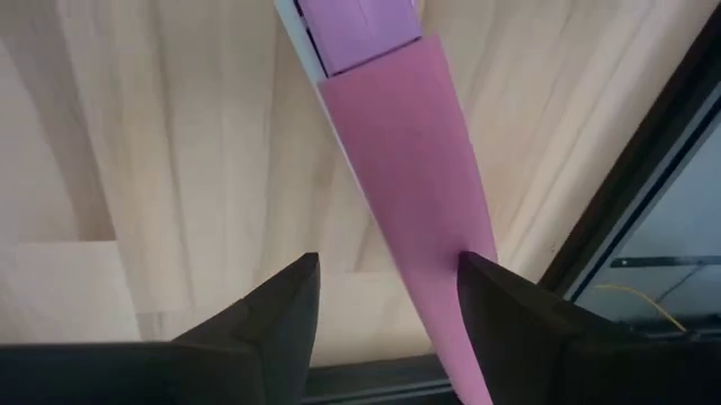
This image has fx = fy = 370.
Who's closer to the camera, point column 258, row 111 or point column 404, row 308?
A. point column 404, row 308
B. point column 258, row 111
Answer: B
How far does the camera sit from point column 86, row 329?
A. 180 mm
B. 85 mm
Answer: A
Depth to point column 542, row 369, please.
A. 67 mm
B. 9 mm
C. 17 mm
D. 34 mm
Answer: A
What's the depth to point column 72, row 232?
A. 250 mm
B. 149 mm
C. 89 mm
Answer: B
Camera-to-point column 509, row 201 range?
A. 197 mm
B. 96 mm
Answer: A
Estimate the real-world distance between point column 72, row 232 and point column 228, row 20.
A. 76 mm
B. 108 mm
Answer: B
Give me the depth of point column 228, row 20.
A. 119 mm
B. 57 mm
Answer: A
